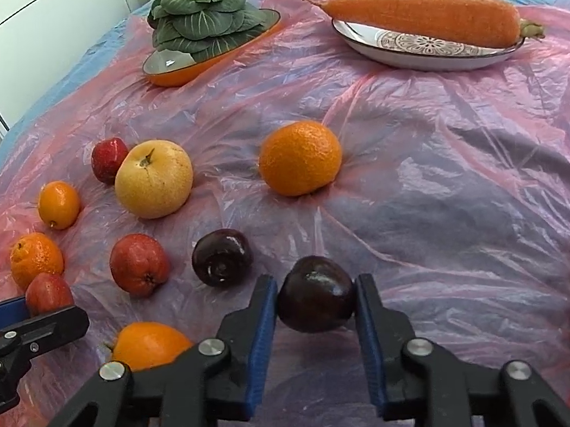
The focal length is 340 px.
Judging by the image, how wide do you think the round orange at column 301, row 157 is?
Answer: 4.5 centimeters.
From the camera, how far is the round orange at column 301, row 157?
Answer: 16.9 centimeters.
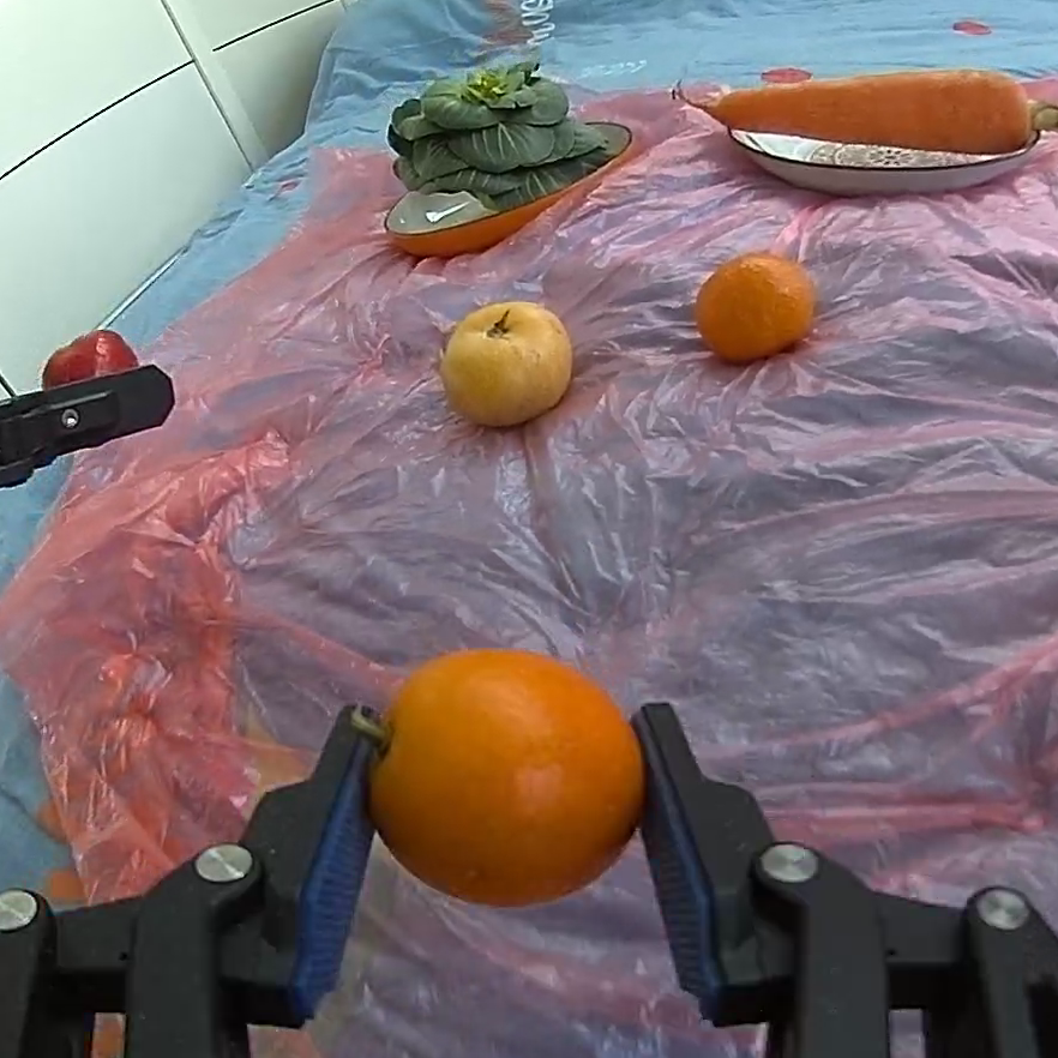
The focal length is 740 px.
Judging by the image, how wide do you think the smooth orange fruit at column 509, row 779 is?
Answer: 3.6 centimeters.
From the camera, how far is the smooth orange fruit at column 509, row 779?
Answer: 9.2 centimeters.
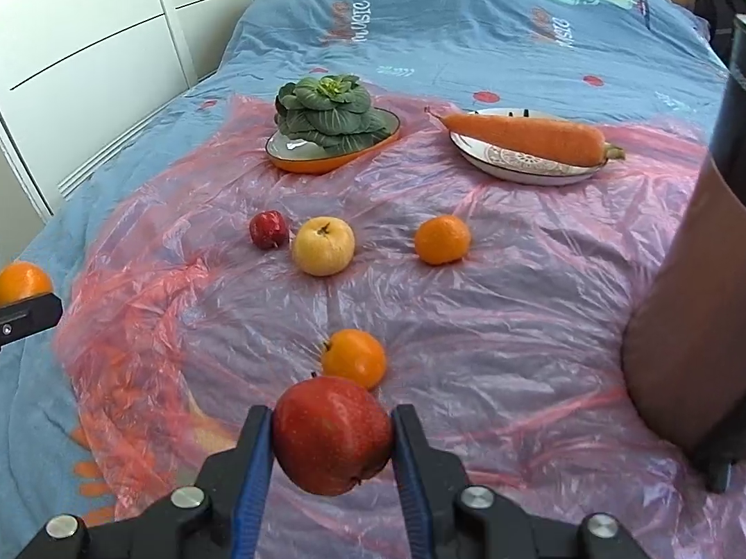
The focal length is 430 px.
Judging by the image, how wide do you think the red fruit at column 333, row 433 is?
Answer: 3.2 centimeters.
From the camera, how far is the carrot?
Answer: 38.8 centimeters.
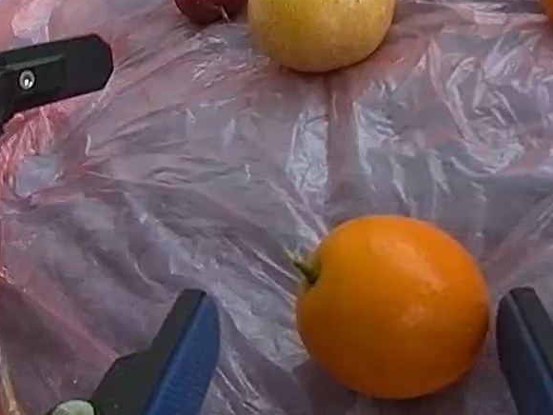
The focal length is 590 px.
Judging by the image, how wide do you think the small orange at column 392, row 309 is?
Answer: 3.9 centimeters.
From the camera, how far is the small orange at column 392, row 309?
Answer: 11.0 centimeters.
